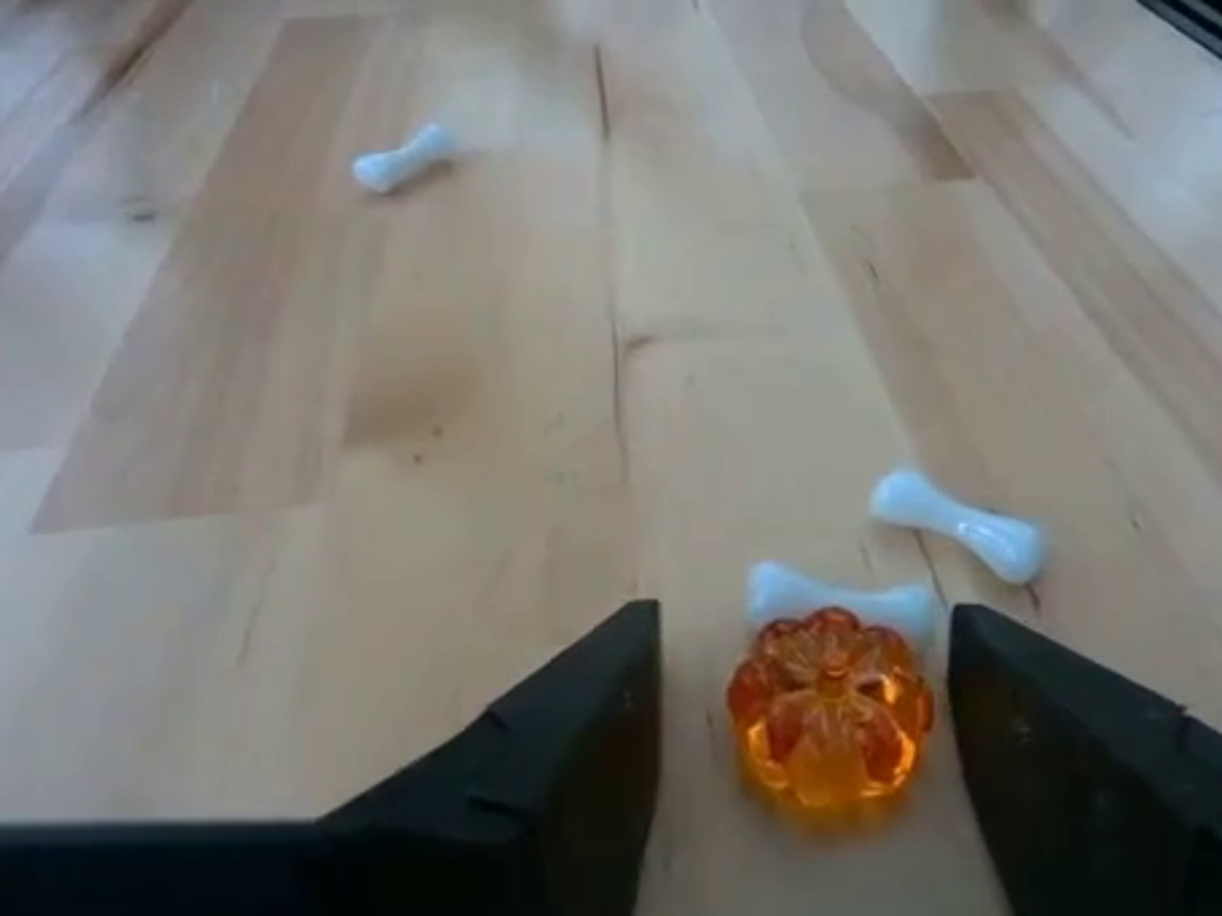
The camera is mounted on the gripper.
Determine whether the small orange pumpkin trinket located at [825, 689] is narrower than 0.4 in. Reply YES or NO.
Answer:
NO
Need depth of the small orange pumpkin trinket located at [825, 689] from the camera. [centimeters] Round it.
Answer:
roughly 10 cm
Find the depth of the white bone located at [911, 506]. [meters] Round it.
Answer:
roughly 0.13 m
